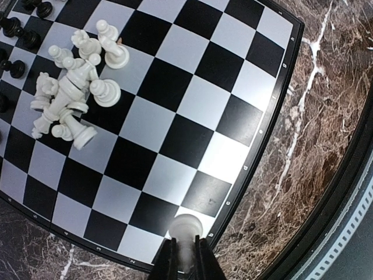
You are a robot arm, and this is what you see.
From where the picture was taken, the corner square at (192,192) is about 15.0cm away.
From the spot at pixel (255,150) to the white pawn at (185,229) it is 8.9cm.
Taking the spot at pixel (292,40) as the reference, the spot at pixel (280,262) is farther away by 4.0cm.
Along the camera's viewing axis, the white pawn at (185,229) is 9.7cm out.
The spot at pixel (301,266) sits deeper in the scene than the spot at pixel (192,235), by 9.9cm.
